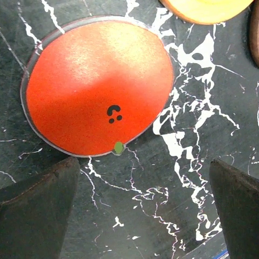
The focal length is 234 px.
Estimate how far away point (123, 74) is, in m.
0.129
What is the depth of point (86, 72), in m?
0.120
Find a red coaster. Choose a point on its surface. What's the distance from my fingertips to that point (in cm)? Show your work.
Where the fingertips would meet: at (143, 159), depth ≈ 14.9 cm
Red coaster: at (97, 86), depth ≈ 12.7 cm
Ahead = object depth - fingertip depth = 12.7 - 14.9 = -2.2 cm
Right of the fingertips ≈ -2.4 cm
Down from the fingertips ≈ -4.2 cm
Total distance = √(ahead² + right² + down²) = √((-2.2)² + (-2.4)² + (-4.2)²) = 5.3 cm
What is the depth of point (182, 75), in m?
0.154
